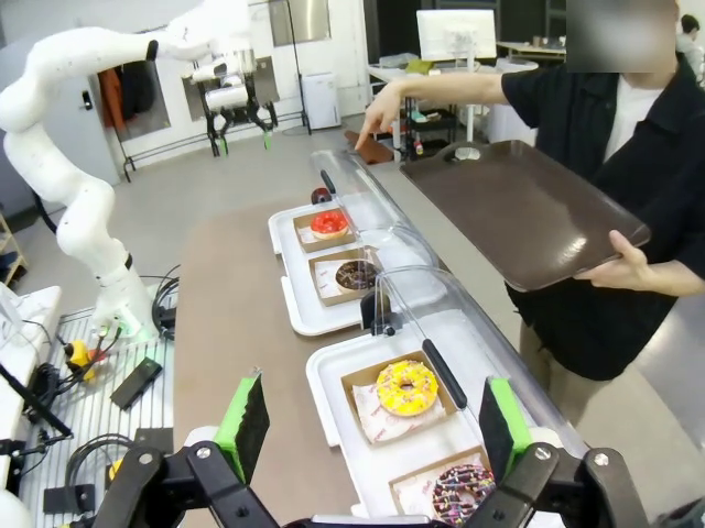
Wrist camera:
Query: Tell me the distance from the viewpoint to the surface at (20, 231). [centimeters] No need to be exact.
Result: 331 cm
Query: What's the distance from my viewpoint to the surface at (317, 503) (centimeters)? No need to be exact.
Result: 49 cm
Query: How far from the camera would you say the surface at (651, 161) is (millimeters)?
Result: 432 mm
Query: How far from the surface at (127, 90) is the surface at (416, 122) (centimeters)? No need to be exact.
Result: 302 cm
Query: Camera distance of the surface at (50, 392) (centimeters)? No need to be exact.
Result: 77 cm
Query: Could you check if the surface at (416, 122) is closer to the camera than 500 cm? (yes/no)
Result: yes
